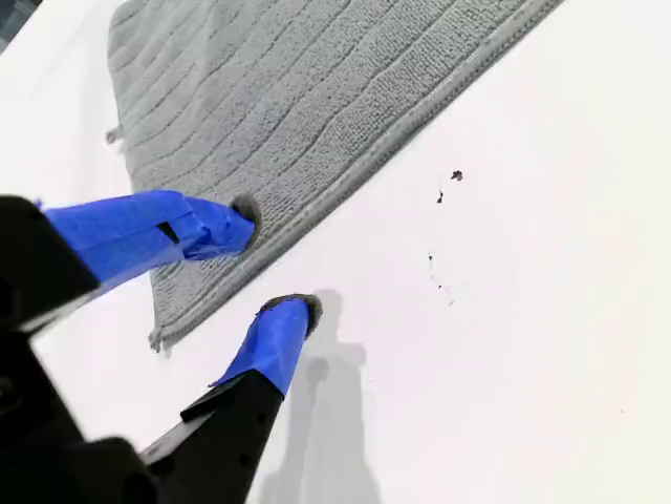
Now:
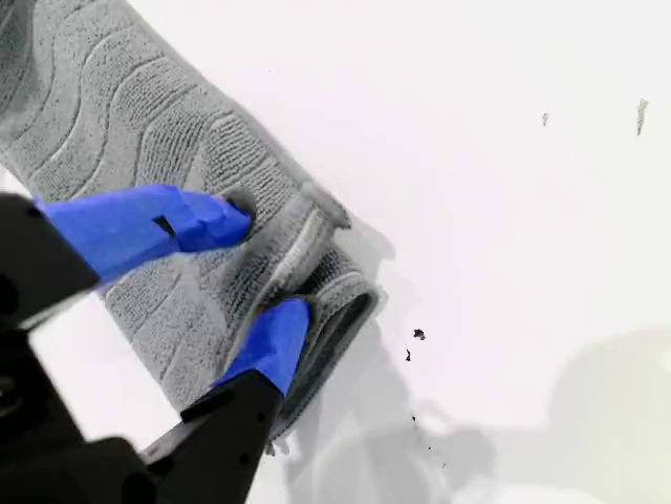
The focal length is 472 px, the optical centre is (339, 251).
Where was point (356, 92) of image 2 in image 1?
out of view
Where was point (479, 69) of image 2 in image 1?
out of view
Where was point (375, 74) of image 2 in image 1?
out of view
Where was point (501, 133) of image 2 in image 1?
out of view
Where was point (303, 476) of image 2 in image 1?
hidden
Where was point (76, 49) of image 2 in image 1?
out of view
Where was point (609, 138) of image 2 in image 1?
out of view
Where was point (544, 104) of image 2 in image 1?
out of view
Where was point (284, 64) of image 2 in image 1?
out of view
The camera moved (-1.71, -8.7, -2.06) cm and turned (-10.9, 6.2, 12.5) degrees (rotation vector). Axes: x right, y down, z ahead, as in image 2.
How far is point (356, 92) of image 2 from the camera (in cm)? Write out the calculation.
Match in image 1: out of view, so can't triangulate
Depth: about 17.4 cm
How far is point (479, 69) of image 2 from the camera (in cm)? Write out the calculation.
Match in image 1: out of view, so can't triangulate
Depth: about 15.1 cm
